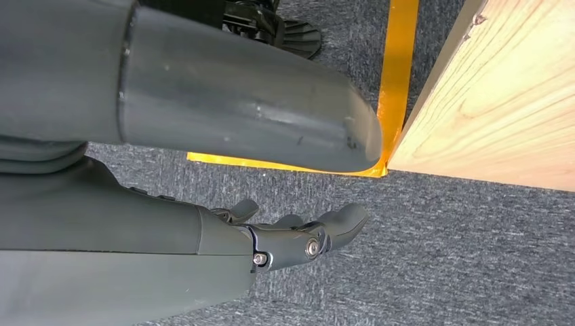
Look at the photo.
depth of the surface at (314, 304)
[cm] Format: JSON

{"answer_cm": 68.2}

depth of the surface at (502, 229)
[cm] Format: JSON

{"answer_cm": 59.0}

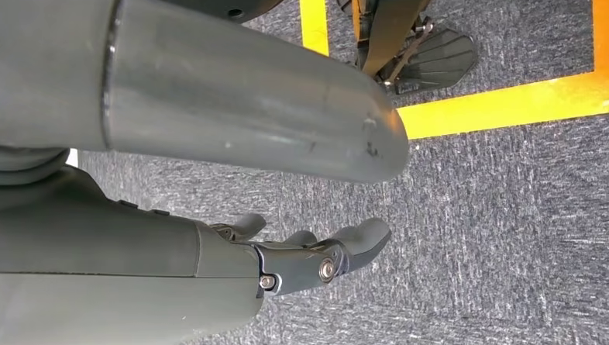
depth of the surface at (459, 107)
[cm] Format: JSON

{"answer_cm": 58.4}

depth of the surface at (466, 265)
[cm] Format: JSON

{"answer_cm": 57.9}

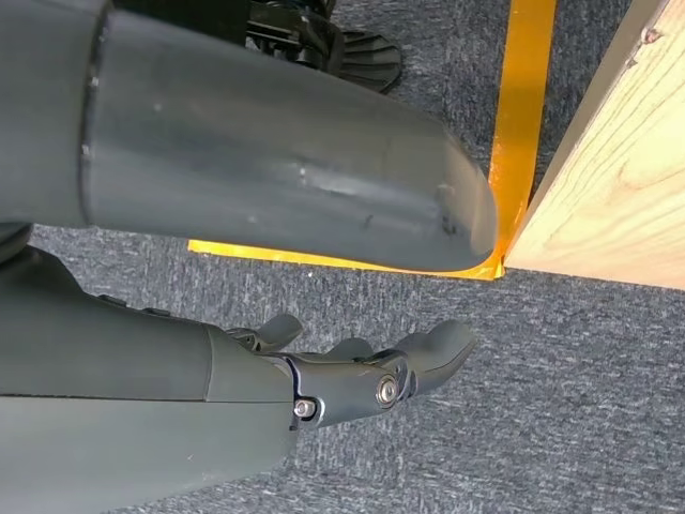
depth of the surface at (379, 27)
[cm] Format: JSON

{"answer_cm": 73.9}

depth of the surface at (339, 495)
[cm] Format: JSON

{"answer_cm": 69.5}

